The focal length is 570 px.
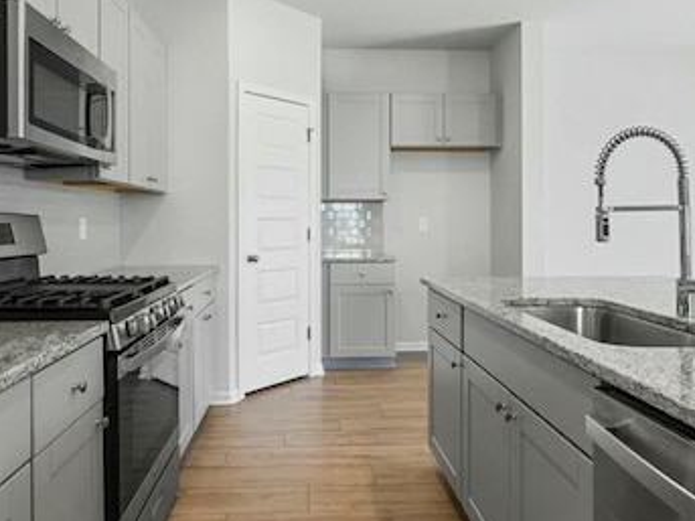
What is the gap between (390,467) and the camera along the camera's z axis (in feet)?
9.24

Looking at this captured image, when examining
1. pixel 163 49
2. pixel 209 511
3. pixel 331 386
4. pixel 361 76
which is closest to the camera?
pixel 209 511

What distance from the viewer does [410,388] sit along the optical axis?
13.7 ft

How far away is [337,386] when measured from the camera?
13.7 ft

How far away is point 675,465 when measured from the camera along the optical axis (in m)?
0.90

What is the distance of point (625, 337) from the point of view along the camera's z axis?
1894 mm

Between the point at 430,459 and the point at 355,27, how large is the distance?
3315 mm

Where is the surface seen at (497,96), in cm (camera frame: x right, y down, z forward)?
(129, -144, 496)

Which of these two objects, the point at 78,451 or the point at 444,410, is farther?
the point at 444,410

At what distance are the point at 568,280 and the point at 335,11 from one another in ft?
8.94

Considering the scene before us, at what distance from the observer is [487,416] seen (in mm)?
1921

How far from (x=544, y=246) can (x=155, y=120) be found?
129 inches

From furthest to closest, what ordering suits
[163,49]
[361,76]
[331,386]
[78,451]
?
[361,76], [331,386], [163,49], [78,451]

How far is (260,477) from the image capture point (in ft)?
8.82

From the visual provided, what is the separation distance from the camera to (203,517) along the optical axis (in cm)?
233

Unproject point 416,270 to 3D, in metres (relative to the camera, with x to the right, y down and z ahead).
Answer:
(0.62, 0.08, 5.29)

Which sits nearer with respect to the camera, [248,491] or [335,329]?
[248,491]

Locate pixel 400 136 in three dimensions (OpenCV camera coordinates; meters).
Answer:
(0.44, -1.08, 4.88)

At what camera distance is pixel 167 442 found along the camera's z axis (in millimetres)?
2211

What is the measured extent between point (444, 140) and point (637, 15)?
1722 millimetres

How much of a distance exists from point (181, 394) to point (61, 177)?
1.05 metres

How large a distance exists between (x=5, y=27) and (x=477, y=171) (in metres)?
4.33
